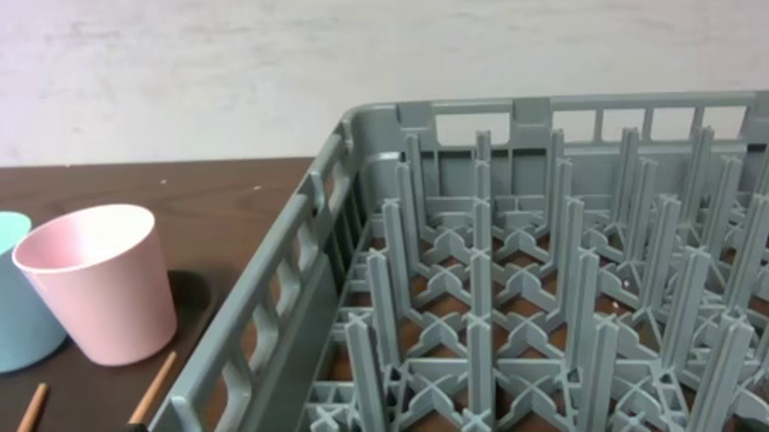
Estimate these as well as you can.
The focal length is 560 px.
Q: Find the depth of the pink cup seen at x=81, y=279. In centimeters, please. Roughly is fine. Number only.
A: 30
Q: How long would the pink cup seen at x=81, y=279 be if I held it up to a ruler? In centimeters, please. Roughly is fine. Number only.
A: 10
